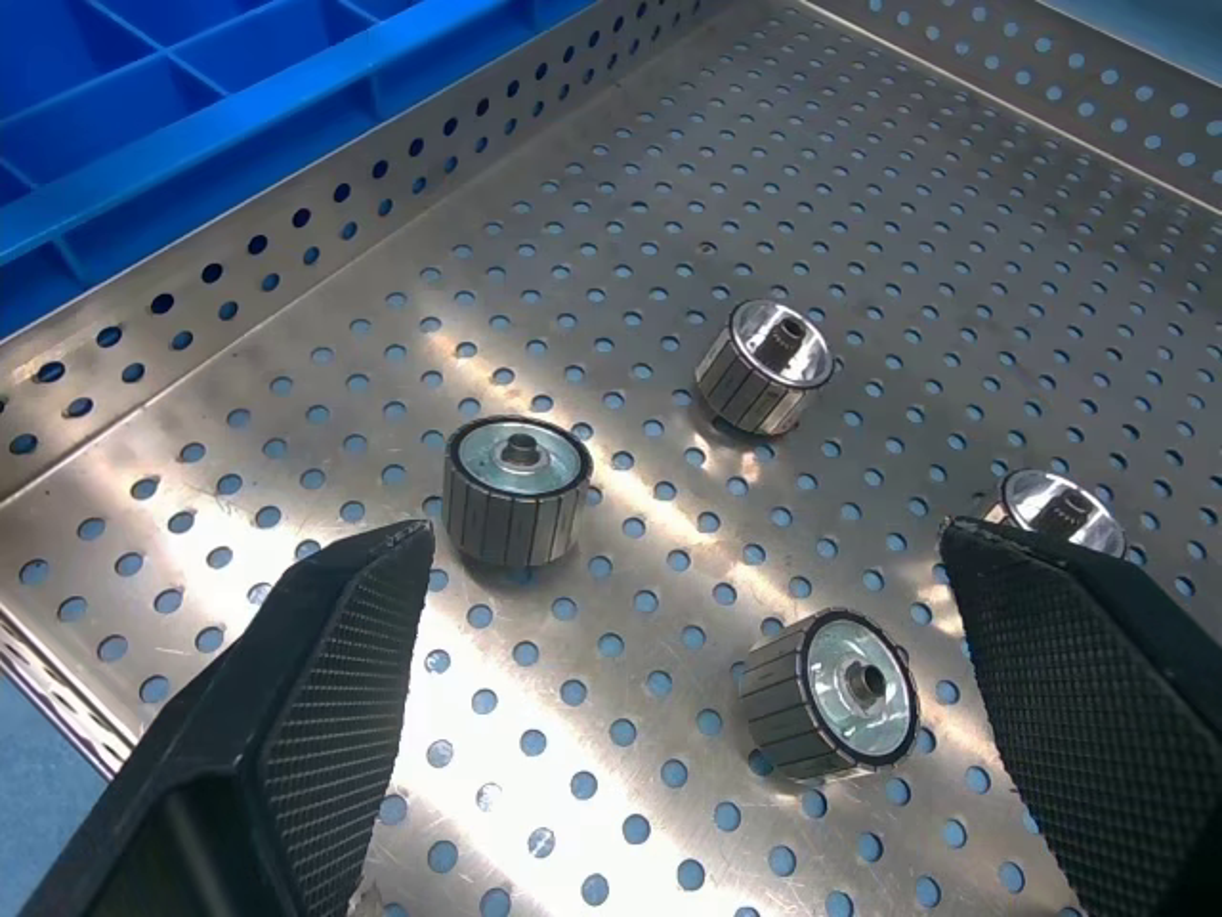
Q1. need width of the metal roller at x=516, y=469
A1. 35 millimetres

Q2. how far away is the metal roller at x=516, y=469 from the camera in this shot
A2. 193 millimetres

